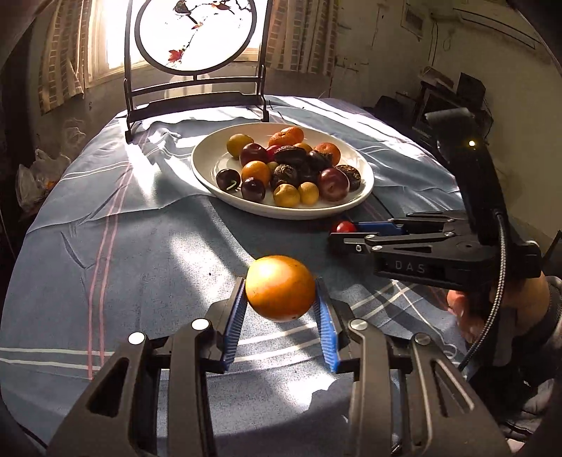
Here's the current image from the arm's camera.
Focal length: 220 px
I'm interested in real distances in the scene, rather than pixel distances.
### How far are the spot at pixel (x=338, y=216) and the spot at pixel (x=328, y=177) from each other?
1.9 inches

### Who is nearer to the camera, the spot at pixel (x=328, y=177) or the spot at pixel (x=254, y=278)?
The spot at pixel (x=254, y=278)

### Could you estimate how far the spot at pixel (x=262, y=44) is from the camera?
15.5 inches

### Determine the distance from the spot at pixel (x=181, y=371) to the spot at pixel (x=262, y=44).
24.3 inches

